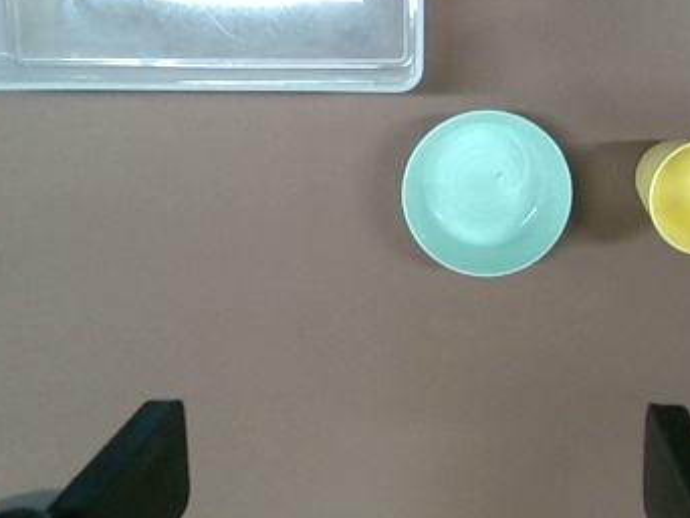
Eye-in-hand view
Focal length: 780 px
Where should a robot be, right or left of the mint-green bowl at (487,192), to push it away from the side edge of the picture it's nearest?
right
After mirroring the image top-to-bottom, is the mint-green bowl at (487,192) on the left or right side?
right
